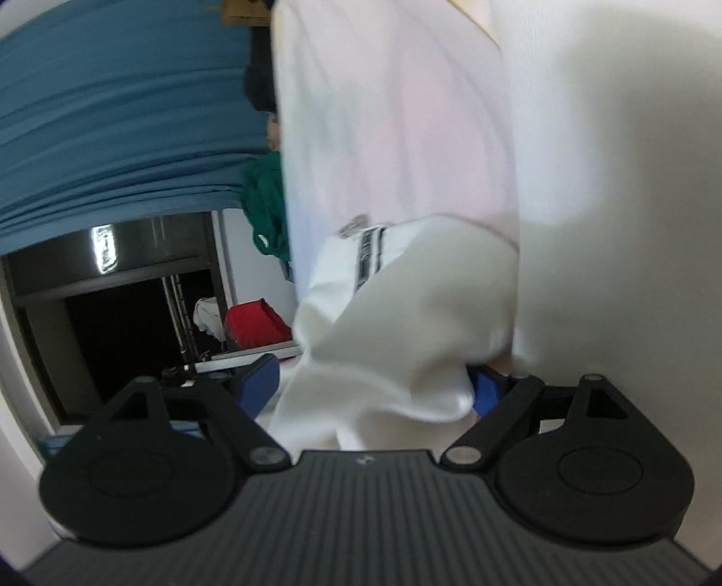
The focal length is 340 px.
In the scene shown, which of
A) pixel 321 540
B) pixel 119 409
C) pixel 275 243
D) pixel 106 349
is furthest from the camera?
pixel 106 349

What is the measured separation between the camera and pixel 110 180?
118.5 cm

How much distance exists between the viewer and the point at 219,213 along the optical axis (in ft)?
5.047

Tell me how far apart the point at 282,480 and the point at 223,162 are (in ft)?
5.339

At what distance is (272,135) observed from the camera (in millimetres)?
1347

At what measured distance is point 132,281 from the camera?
1.545m

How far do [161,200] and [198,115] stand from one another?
0.441 m

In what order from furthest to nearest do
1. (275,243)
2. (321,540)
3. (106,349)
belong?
(106,349), (275,243), (321,540)

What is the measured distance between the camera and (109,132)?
1134mm

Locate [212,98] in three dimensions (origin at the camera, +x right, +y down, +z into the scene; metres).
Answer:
(-0.753, -0.920, 1.312)

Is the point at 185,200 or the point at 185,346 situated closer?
the point at 185,200

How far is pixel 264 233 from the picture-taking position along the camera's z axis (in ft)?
4.099

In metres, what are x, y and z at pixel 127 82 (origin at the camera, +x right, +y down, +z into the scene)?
(-1.173, -1.009, 1.094)

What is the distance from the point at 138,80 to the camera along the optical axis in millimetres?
1118

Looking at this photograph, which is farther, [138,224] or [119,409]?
[138,224]

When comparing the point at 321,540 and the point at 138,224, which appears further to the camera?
the point at 138,224

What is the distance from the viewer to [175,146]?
129.0 cm

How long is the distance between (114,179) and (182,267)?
0.619 meters

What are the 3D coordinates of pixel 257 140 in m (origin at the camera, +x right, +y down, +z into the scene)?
(-0.525, -0.702, 1.426)

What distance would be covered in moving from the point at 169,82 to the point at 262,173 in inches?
29.89

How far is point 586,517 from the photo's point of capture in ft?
0.120

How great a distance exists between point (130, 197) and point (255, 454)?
5.489 feet

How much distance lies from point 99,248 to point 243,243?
34.81 inches
